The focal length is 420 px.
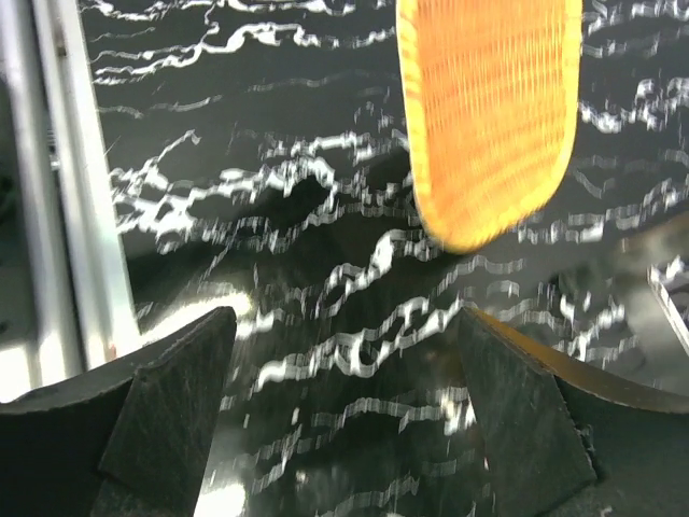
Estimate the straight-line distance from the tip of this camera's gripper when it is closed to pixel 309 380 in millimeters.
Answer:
141

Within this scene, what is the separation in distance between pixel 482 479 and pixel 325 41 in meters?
0.368

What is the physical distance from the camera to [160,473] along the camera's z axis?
9.3 centimetres

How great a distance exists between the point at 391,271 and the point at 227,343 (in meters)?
0.184

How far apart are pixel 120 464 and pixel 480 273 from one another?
0.288 metres

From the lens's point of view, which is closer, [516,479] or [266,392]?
[516,479]

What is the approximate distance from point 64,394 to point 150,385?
0.016 meters

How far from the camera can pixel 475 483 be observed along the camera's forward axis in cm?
27.4

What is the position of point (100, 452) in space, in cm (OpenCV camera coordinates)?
(-4.2, 3.2, 7.1)

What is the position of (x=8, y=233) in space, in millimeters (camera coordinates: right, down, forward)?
(-218, -19, 266)

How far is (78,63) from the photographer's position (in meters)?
0.320

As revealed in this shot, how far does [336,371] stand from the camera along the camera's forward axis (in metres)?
0.281

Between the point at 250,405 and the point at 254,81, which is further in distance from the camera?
the point at 254,81

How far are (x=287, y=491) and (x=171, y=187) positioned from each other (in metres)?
0.217

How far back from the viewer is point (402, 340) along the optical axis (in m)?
0.296

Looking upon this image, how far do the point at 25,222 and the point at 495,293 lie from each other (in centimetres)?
33.0

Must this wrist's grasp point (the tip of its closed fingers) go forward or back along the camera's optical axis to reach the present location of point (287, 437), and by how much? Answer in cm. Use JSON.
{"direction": "forward", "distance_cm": 11.3}

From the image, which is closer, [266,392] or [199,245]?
[266,392]

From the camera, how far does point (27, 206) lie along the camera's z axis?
274 millimetres

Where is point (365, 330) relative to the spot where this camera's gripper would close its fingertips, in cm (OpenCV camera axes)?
(1.3, 2.7, 14.4)

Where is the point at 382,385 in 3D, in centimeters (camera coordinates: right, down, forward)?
(2.3, 8.2, 28.3)

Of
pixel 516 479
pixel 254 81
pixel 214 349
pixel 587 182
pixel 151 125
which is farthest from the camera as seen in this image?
pixel 587 182

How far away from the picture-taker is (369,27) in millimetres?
385

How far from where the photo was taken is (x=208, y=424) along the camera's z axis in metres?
0.123

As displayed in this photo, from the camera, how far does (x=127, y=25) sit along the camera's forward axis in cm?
33.9

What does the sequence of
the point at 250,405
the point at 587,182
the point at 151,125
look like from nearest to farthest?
the point at 250,405
the point at 151,125
the point at 587,182

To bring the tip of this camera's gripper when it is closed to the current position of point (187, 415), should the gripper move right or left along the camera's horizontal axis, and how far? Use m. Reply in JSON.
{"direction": "left", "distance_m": 0.040}
